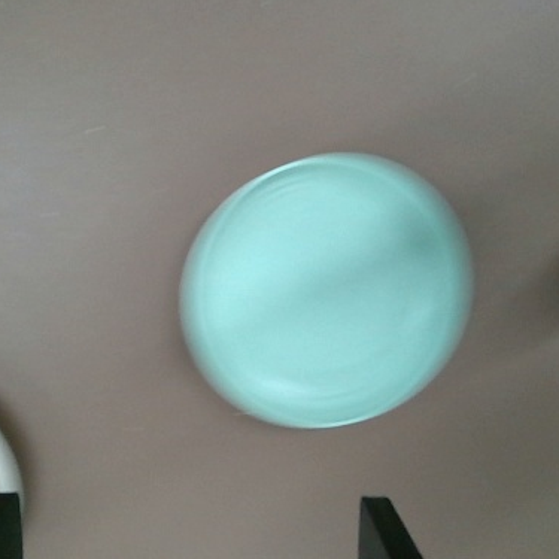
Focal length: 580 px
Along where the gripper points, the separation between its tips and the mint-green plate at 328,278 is 27.6 cm.
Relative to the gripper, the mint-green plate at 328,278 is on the right.
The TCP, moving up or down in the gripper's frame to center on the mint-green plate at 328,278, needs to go 4.4 cm up.
